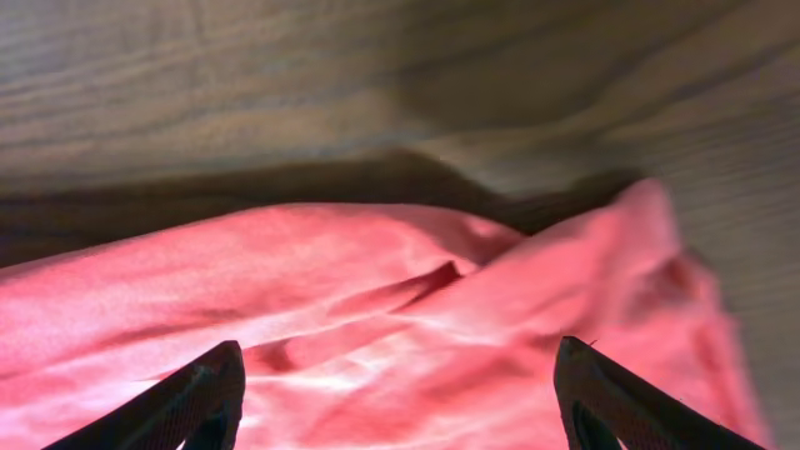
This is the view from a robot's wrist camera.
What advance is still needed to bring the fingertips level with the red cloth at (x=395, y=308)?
7.4 centimetres
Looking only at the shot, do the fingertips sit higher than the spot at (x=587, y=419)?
yes
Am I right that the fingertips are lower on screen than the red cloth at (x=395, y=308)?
yes
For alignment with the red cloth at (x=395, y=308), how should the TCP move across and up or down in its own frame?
left 0.1 centimetres, down 3.6 centimetres
